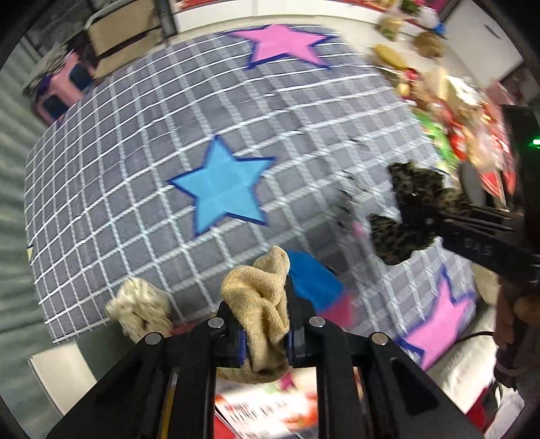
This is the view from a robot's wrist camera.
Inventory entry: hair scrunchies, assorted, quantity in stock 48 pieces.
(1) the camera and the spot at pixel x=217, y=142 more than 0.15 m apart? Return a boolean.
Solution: true
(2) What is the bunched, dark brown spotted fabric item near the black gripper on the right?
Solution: A scrunchie-like piece of fabric
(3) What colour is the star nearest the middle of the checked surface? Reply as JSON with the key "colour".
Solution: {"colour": "blue"}
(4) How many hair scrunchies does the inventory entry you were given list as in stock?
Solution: 48 pieces
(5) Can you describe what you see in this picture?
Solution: A black gripper holds a bunched piece of fabric over a checked surface decorated with stars, with another gripper and assorted clutter around it.
